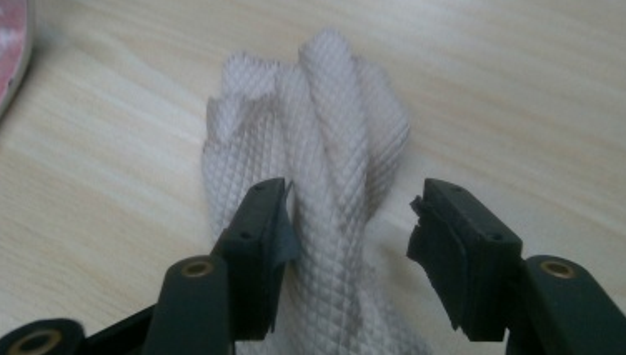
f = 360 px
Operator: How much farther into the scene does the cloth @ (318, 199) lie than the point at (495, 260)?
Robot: About 27 millimeters.
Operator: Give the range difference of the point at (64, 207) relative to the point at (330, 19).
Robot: Approximately -28 millimeters.
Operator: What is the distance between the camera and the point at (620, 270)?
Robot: The depth is 121 millimeters.
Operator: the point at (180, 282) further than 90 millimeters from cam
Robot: No
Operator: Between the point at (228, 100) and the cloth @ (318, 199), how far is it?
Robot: About 62 millimeters.
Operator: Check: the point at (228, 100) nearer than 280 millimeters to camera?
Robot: Yes
